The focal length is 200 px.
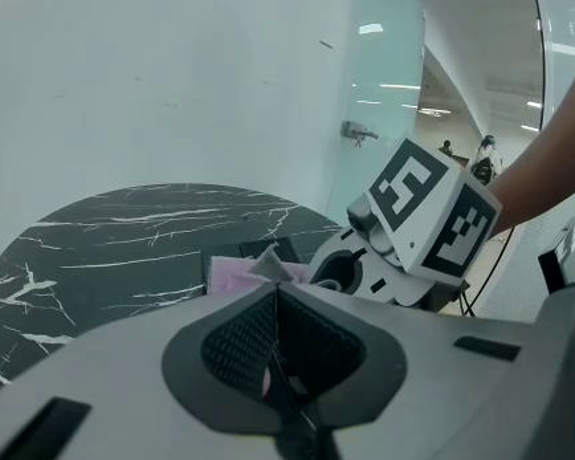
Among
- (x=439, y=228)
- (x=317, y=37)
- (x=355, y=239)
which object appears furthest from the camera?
(x=317, y=37)

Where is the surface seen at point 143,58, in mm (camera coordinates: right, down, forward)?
(-478, -541, 410)

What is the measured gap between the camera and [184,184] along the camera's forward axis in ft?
2.158

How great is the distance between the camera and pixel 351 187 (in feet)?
3.535

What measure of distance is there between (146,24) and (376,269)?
89.0 cm

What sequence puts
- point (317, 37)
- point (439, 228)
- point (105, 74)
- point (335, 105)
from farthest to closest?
point (335, 105)
point (317, 37)
point (105, 74)
point (439, 228)

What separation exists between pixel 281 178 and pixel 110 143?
2.343 ft

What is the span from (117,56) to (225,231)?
2.241 feet

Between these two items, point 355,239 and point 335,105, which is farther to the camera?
point 335,105

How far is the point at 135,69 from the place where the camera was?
16.37 inches

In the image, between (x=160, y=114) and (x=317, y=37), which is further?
(x=317, y=37)

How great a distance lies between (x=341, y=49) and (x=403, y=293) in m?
1.146

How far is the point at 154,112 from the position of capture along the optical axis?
1.705 ft

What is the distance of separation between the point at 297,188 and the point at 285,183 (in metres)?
0.080

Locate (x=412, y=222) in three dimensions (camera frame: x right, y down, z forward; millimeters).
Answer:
(73, -2, 109)

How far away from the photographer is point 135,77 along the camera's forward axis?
16.92 inches

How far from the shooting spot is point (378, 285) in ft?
0.480

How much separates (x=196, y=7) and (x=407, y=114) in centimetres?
147.9

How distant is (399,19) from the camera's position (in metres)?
0.785

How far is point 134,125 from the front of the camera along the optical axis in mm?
505

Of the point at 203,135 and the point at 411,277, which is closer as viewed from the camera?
the point at 411,277

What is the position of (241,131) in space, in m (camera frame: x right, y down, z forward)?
(-0.183, -0.388, 0.719)

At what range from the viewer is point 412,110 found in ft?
4.012
